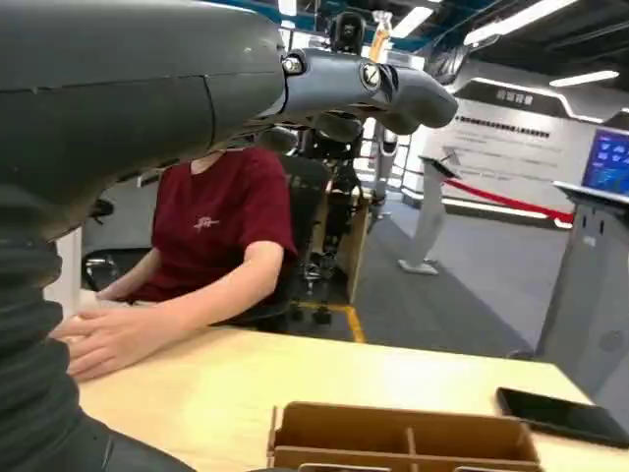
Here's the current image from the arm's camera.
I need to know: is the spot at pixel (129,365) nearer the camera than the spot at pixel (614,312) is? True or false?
true
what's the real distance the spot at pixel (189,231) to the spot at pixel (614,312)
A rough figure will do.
~1324 millimeters
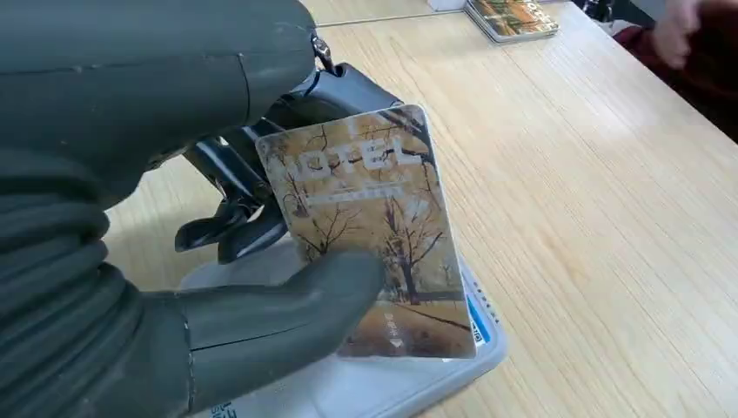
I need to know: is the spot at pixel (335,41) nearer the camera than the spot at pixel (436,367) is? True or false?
false
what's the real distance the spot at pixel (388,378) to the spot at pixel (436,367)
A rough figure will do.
~21 millimeters
